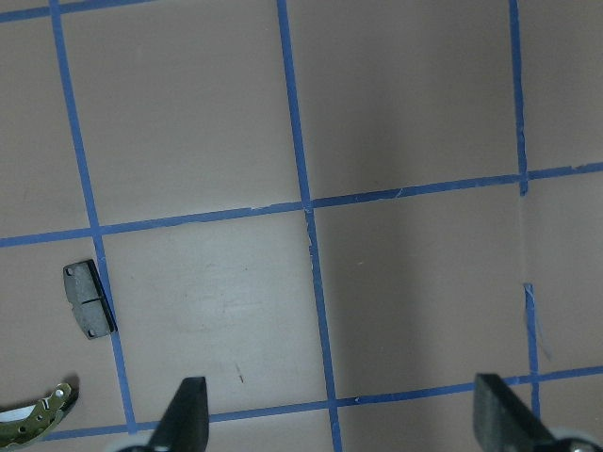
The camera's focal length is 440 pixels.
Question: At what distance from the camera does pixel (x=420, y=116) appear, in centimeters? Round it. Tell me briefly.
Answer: From the viewpoint of this photo, pixel (x=420, y=116) is 48cm away.

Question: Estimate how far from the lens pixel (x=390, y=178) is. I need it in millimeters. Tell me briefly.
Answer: From the viewpoint of this photo, pixel (x=390, y=178) is 485mm away.

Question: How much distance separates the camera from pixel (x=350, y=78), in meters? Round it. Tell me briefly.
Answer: Along the camera's viewing axis, pixel (x=350, y=78) is 0.47m out.

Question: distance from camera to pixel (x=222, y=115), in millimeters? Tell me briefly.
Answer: Pixel (x=222, y=115) appears at a camera distance of 476mm.

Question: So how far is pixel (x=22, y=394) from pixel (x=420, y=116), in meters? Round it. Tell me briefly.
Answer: Measured point to point, pixel (x=22, y=394) and pixel (x=420, y=116) are 0.56m apart.

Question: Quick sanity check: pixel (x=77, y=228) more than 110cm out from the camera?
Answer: No.

